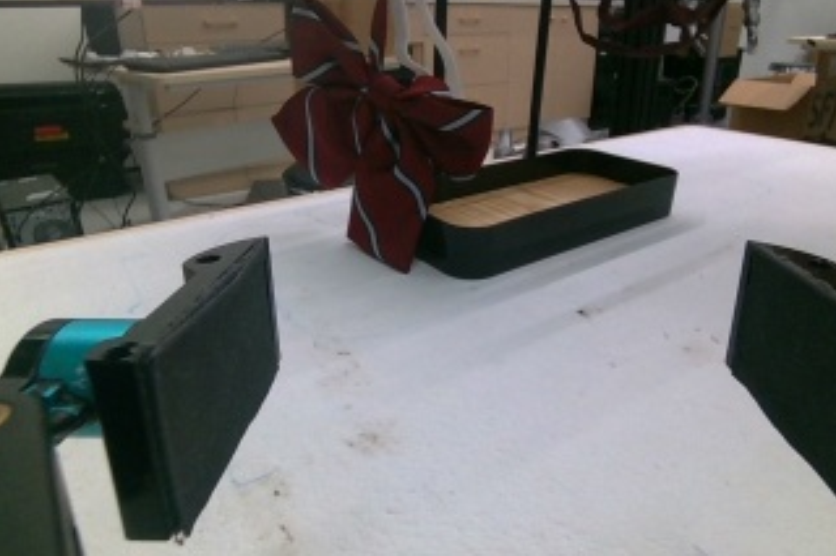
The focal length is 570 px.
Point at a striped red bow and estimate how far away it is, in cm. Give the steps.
Pixel: (374, 131)
Edge pixels: (287, 29), (433, 189)
Span in the image = √((433 − 287)² + (189 − 29)²) = 217 px
Actual span ≈ 11.9 cm
Distance = focal length × actual span ÷ span in the image = 570 × 11.9 ÷ 217 = 31.3 cm
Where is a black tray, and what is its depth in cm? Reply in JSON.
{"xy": [471, 251], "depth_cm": 29.7}
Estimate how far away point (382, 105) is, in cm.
30.2
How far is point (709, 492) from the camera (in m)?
0.17
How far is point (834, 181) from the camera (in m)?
0.49
